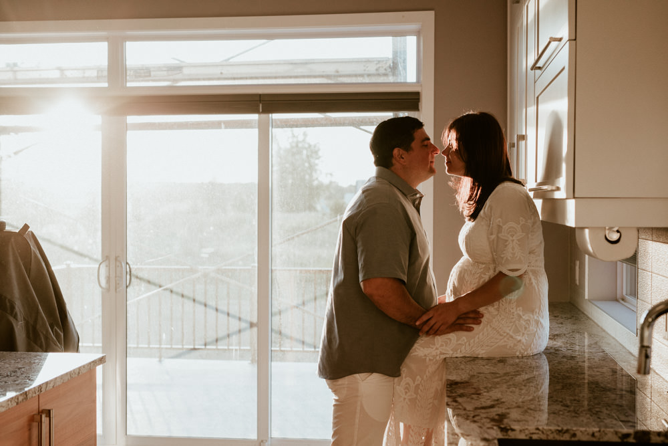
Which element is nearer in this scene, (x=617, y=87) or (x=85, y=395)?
(x=617, y=87)

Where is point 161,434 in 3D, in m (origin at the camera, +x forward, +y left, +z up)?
(3.18, 0.97, -1.19)

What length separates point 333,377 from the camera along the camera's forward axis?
187 centimetres

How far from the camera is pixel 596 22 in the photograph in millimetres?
1368

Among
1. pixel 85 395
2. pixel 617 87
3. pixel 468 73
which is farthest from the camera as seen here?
pixel 468 73

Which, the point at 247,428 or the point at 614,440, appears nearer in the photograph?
the point at 614,440

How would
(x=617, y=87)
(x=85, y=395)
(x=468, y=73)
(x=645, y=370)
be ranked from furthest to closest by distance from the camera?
(x=468, y=73), (x=85, y=395), (x=617, y=87), (x=645, y=370)

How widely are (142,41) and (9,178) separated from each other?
3.68ft

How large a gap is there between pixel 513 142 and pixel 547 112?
0.93 meters

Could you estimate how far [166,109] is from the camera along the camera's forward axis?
3.09 meters

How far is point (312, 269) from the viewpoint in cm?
315

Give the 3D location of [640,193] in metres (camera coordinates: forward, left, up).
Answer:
(1.35, -0.74, 0.07)

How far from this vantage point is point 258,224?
123 inches

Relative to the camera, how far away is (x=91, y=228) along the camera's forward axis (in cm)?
325

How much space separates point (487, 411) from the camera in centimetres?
126

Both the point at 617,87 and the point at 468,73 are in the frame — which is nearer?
the point at 617,87

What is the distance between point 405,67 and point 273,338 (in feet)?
5.40

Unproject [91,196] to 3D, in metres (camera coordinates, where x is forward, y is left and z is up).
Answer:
(3.24, 1.39, 0.15)

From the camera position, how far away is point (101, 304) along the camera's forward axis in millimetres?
3229

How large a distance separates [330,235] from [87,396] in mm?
1673

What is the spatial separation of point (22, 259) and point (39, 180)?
1.00 meters

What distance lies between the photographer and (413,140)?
78.2 inches

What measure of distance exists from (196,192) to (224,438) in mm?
1382
